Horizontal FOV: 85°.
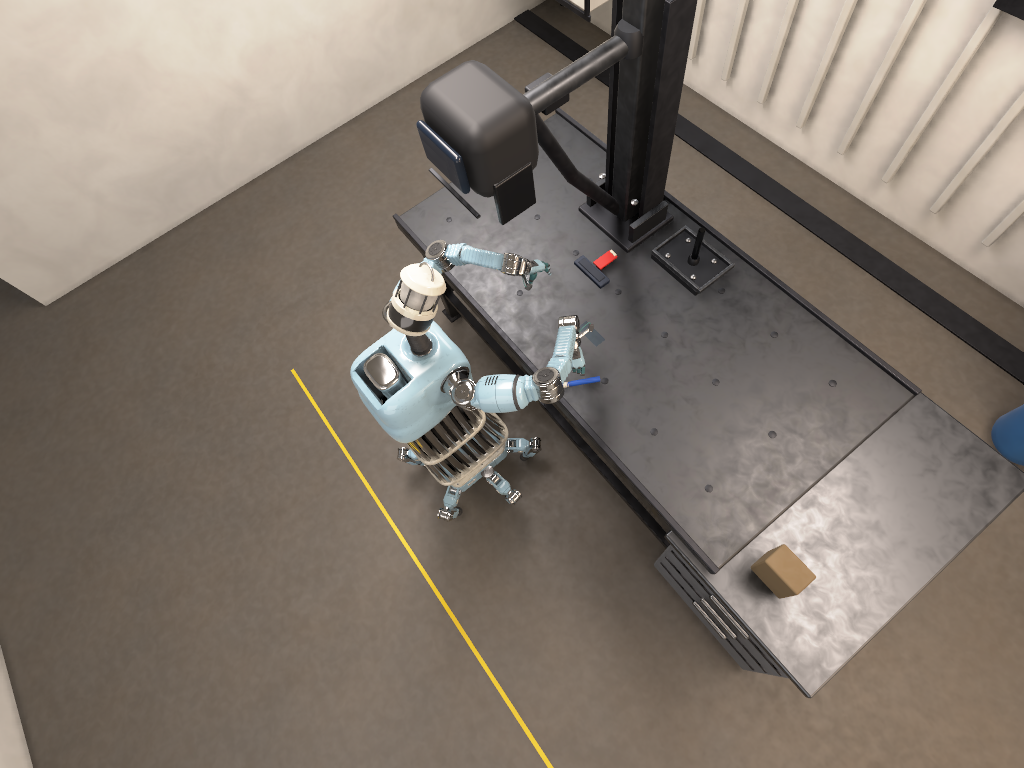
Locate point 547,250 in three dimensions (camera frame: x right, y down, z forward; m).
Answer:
(0.161, -0.606, 2.528)

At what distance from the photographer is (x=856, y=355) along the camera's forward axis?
2143mm

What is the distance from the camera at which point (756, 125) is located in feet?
12.267

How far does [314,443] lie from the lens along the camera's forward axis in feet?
10.513

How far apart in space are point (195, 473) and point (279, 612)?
38.98 inches

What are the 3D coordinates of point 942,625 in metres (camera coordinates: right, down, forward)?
(1.903, 1.067, 2.462)

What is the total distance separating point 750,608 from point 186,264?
401.7cm

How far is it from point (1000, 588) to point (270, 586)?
11.378ft

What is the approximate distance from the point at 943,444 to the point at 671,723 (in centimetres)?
158.6

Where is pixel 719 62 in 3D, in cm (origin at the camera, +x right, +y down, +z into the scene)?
(136.8, -212.0, 367.2)

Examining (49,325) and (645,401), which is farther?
(49,325)

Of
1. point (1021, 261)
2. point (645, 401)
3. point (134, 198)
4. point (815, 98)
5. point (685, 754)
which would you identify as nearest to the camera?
point (645, 401)

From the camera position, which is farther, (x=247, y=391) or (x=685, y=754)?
(x=247, y=391)

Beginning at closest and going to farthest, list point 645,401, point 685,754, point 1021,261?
point 645,401 → point 685,754 → point 1021,261

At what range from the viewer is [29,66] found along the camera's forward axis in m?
2.962

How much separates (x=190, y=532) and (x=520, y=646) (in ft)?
6.275

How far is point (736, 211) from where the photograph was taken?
11.540ft

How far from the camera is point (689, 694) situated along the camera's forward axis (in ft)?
8.104

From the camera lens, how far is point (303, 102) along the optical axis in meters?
3.997

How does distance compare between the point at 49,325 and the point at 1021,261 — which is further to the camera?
the point at 49,325

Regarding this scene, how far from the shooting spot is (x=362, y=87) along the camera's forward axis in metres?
4.191

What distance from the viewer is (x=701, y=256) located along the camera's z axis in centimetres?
237.3

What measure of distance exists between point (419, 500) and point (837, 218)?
3.005m
